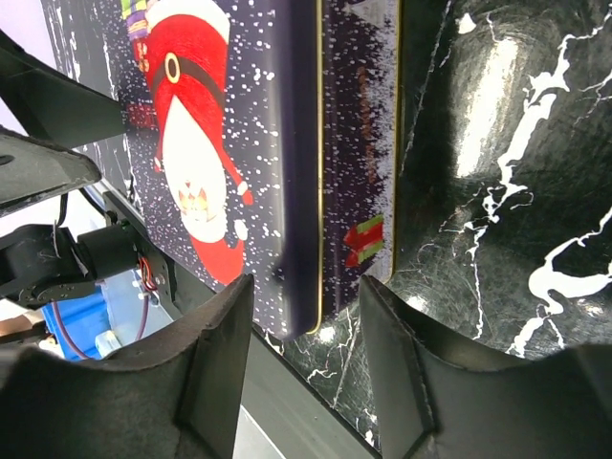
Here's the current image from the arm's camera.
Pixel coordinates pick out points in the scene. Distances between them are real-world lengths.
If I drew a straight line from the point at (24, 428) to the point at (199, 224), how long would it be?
15.8 cm

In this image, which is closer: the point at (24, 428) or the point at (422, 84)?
the point at (24, 428)

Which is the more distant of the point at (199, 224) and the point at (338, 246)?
the point at (199, 224)

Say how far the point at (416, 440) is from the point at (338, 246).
8.7 cm

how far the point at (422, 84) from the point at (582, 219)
7.8 cm

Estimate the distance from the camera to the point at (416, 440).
7.2 cm

